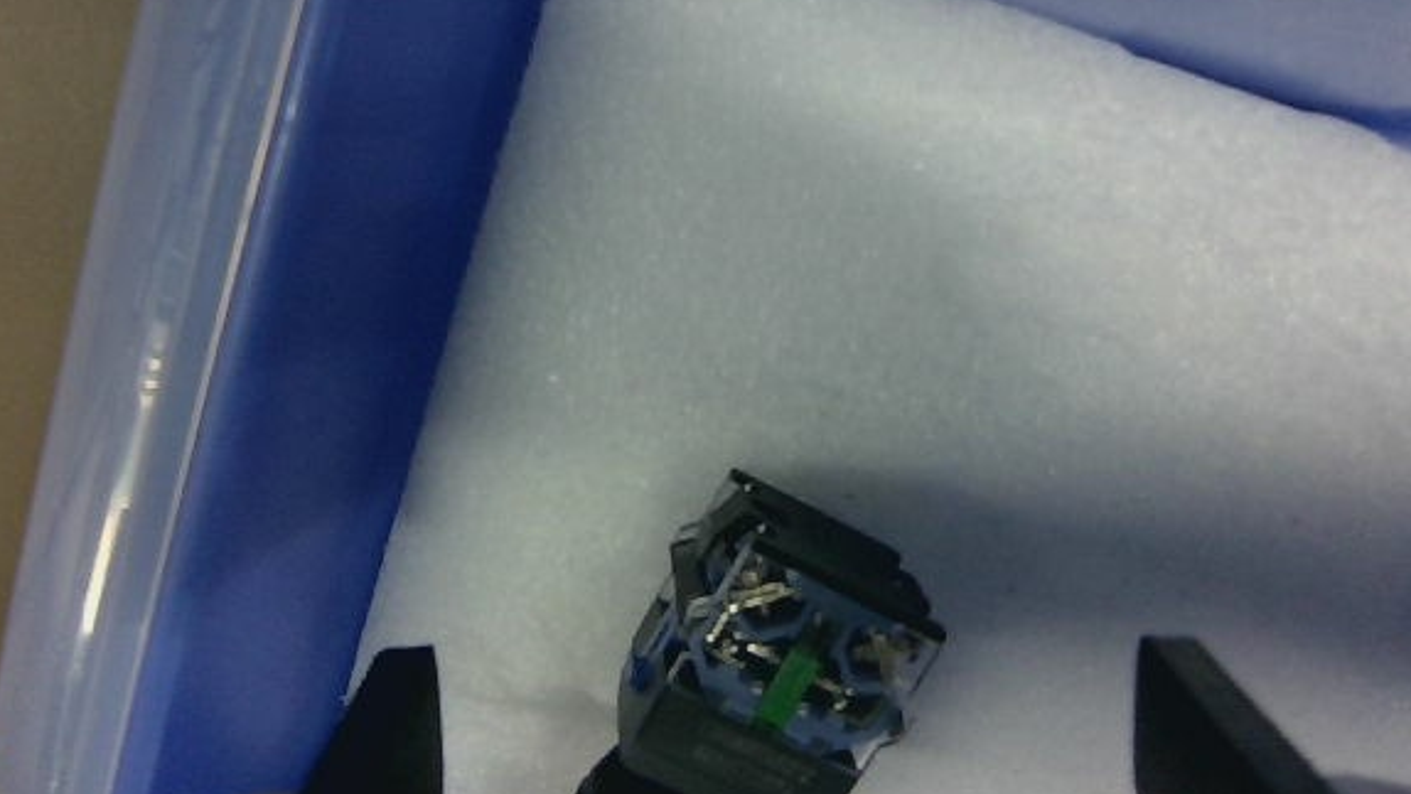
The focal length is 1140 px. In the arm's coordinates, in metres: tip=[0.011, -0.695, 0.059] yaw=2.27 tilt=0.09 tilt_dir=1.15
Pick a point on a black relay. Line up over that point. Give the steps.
Black relay: at (795, 650)
Going straight down, the gripper lands at: (778, 670)
Gap right in the picture ≈ 0.003 m
Gap up in the picture ≈ 0.003 m
Picture right, in the arm's axes = (cos(yaw), sin(yaw)) = (cos(2.27), sin(2.27)) = (-0.644, 0.765)
Picture up, in the arm's axes = (-sin(yaw), cos(yaw)) = (-0.765, -0.644)
Move = gap right · picture right + gap up · picture up = 0.003 · (-0.644, 0.765) + 0.003 · (-0.765, -0.644) = (-0.004, 0.000) m
Target = tip + move = (0.011, -0.695) + (-0.004, 0.000) = (0.007, -0.695) m
Distance to move = √((-0.004)² + 0.000²) = 0.004 m
Lined up already (within 0.02 m)? 0.004 < 0.02, so yes
